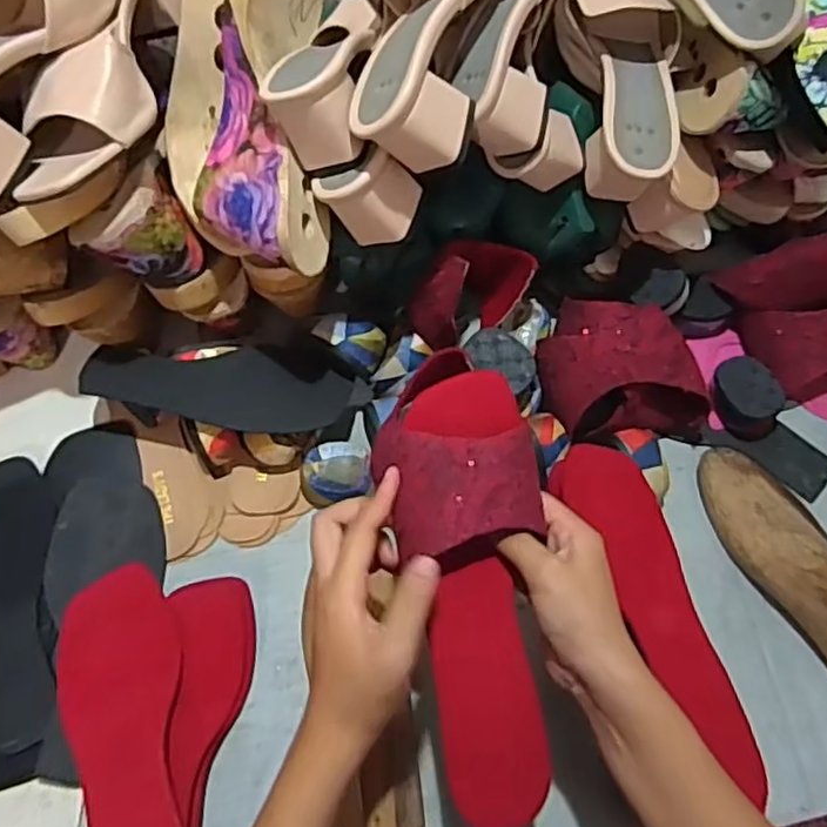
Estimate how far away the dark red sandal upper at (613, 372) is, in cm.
62.1
